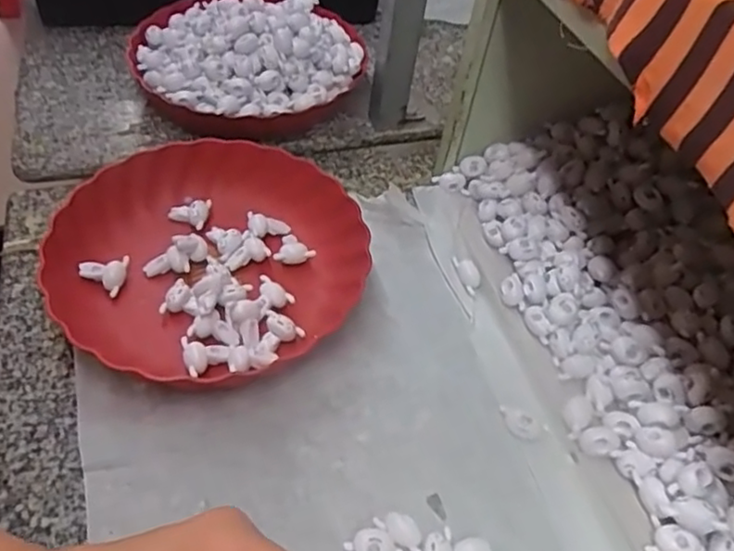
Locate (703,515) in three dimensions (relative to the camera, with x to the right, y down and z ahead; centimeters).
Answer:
(19.2, 13.7, 40.5)

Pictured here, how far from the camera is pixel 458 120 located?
1.845 feet

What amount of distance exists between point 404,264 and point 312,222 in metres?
0.091

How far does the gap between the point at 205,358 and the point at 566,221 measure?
1.014ft

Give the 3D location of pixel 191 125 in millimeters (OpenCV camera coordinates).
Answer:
(-176, -149, 625)

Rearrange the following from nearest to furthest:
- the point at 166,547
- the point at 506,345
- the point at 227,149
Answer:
the point at 166,547, the point at 506,345, the point at 227,149

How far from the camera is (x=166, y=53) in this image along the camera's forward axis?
0.659m

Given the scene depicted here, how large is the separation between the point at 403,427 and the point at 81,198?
0.320 metres

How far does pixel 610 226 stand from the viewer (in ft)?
1.822

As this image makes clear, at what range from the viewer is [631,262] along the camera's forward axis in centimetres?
53.6

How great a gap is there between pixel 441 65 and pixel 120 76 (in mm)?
378

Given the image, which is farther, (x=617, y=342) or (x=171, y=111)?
(x=171, y=111)

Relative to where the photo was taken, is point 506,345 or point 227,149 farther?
point 227,149

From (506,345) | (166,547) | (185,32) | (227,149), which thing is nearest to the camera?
(166,547)

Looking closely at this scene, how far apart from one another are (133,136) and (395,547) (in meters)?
0.458

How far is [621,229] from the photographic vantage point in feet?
1.828

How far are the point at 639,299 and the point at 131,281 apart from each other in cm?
39.4

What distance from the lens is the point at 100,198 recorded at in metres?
0.534

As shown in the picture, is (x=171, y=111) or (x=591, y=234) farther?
(x=171, y=111)

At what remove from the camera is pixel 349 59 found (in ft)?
2.182

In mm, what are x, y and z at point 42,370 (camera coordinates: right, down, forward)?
(-237, 69, 454)

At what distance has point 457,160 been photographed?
23.51 inches

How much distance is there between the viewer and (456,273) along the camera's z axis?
0.553 metres
